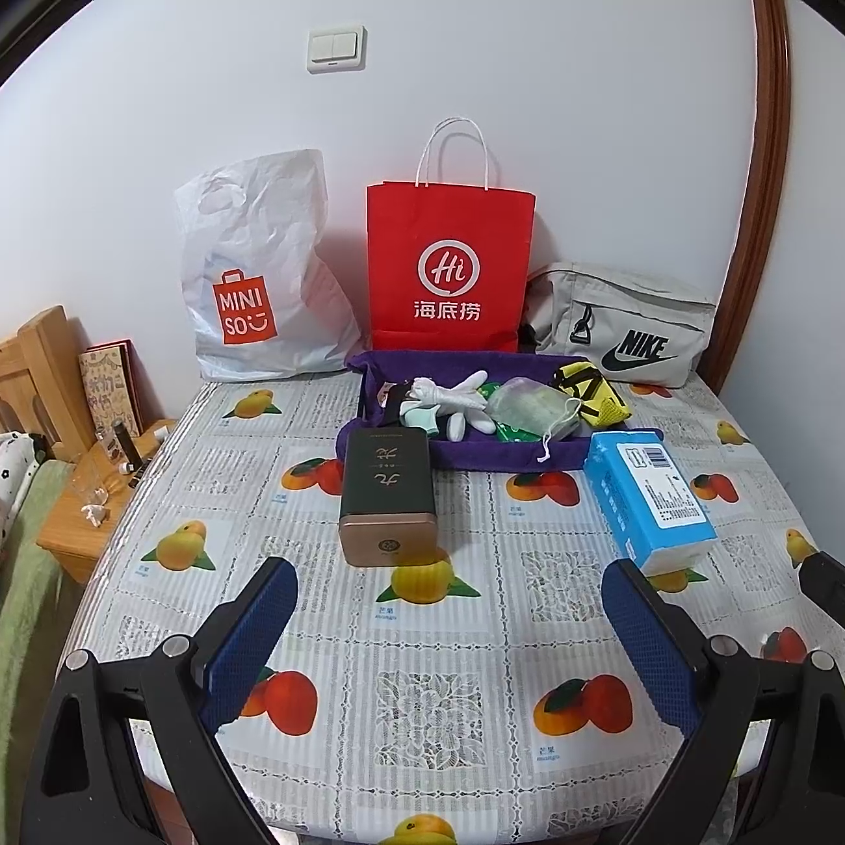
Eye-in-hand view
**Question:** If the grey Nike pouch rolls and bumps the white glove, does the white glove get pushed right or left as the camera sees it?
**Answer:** Left.

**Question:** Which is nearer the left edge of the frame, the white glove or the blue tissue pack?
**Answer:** The white glove.

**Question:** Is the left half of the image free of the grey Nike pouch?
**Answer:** Yes.

